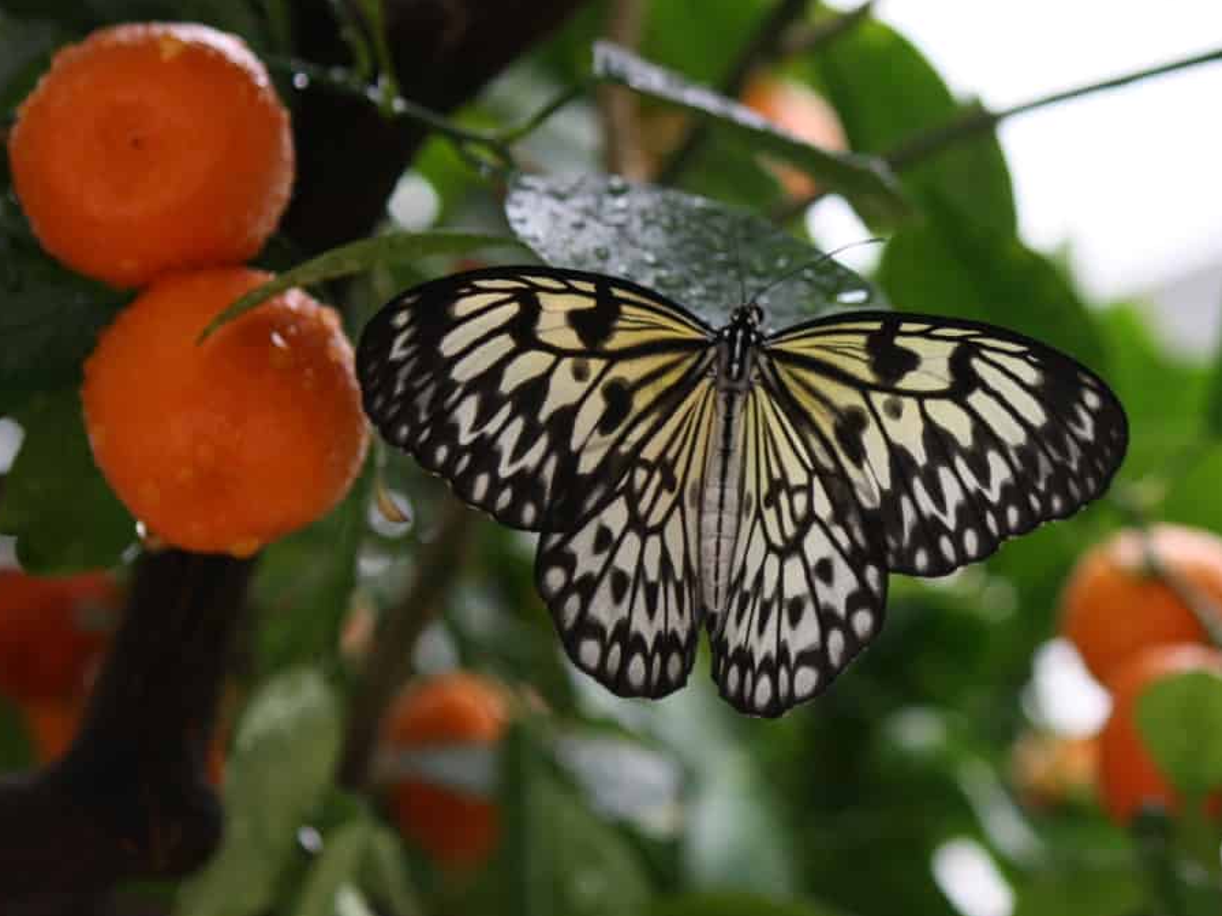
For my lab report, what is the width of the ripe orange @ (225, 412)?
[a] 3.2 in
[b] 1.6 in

[b]

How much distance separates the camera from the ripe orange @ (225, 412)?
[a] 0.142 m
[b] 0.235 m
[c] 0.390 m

[c]

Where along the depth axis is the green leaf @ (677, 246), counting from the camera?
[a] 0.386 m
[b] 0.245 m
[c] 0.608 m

[a]

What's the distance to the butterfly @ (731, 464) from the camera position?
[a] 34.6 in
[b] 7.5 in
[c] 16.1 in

[c]

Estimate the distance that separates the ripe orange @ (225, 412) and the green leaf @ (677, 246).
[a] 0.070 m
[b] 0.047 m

[a]

